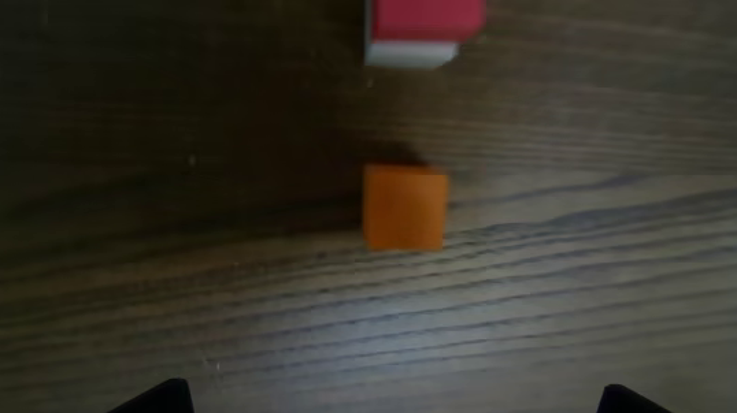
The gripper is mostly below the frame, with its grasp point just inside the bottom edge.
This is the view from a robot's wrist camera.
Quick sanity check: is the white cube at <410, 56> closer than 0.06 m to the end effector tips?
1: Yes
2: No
2
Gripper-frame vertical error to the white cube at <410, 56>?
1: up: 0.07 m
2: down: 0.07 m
1
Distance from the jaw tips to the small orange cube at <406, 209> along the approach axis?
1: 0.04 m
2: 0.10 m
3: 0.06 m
3
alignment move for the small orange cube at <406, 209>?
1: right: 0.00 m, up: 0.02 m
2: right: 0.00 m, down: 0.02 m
1
